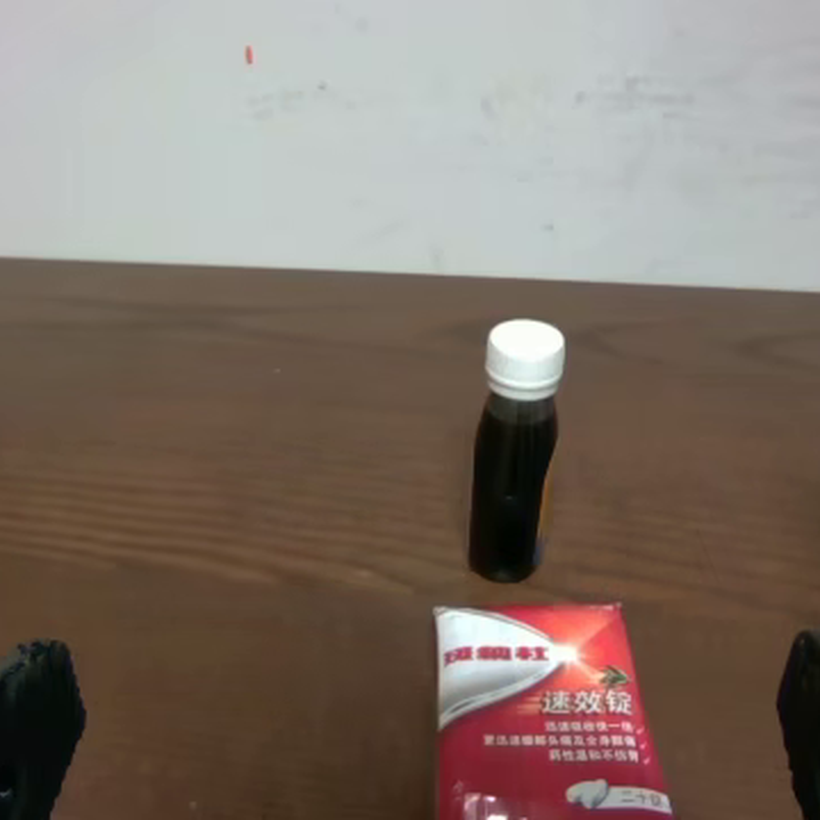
Q1. What lateral and vertical jog brings the TCP onto the line toward the red packet? Report lengths in mm.
A1. 41 to the right, 119 down

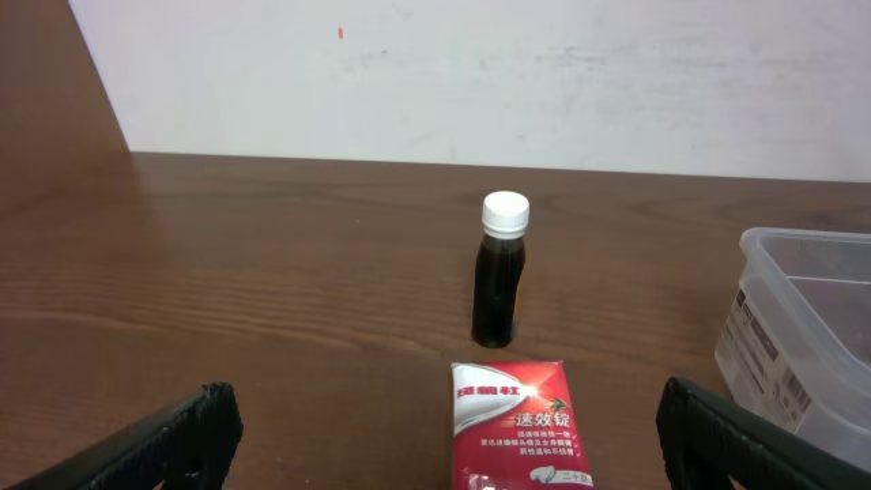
Q2. What lateral and vertical jog brings the TCP onto the line toward the red packet? Report lengths in mm.
A2. 41 to the right, 119 down

